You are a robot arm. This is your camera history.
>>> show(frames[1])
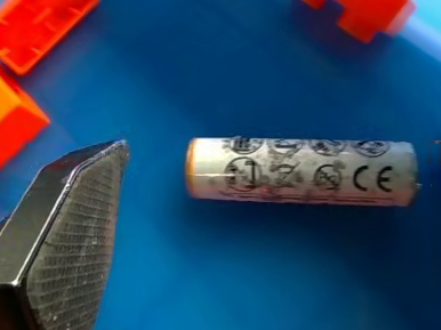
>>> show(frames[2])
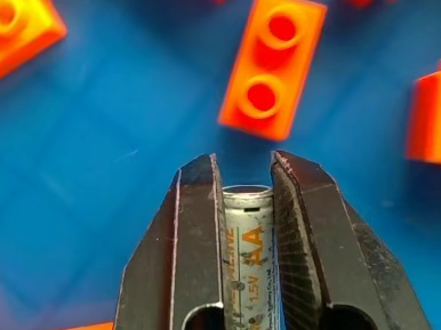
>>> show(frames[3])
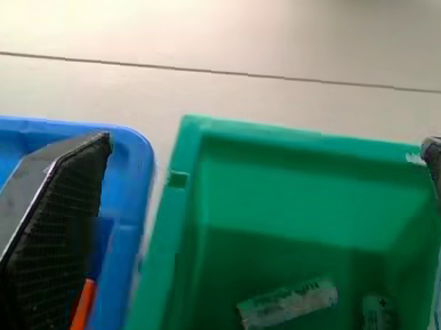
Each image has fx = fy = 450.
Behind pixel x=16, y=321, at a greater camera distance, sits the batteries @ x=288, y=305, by 6 inches.
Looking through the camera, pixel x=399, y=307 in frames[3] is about 9 inches away.
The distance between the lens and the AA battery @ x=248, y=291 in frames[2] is 4 inches.
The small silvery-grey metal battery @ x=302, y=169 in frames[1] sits 4 inches from the camera.
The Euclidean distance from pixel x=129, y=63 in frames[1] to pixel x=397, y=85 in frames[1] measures 3 inches.
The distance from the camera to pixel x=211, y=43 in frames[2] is 5 inches.
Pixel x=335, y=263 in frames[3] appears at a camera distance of 9 inches.
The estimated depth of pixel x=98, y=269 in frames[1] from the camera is 3 inches.
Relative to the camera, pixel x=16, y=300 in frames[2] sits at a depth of 5 inches.
